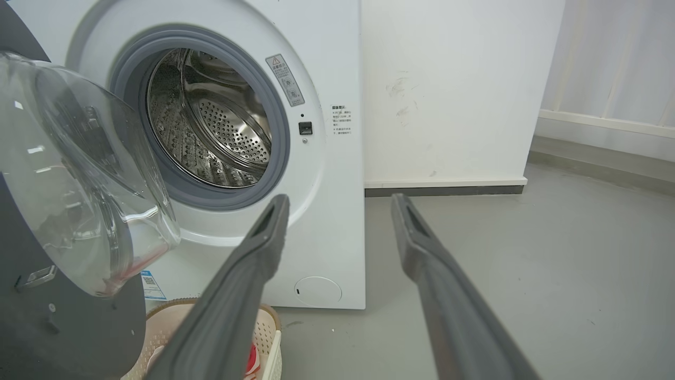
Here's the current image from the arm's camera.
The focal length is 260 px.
Query: checking depth order, the warning label at (x=285, y=81) or the spot at (x=388, y=120) nearer the camera? Answer in a sentence.
Result: In the comparison between the warning label at (x=285, y=81) and the spot at (x=388, y=120), the closer to the camera is the warning label at (x=285, y=81).
Query: is the spot at (x=463, y=195) nearer to camera compared to the spot at (x=212, y=15)
(yes/no)
Result: no
Query: Does the spot at (x=369, y=63) fall at a range of less than 170 cm from the camera? (yes/no)
Result: yes
Query: How far is the warning label at (x=285, y=81) to the spot at (x=534, y=121)? Answer in a sentence.
Result: The vector from the warning label at (x=285, y=81) to the spot at (x=534, y=121) has a length of 100.2 cm.
Query: Distance from the spot at (x=299, y=229) to the spot at (x=364, y=317)? Answer in a sentence.
Result: The distance of the spot at (x=364, y=317) from the spot at (x=299, y=229) is about 31.7 cm.
Query: distance from camera to the spot at (x=299, y=229)? Answer in a sentence.
Result: The camera sees the spot at (x=299, y=229) at a depth of 53.8 cm.
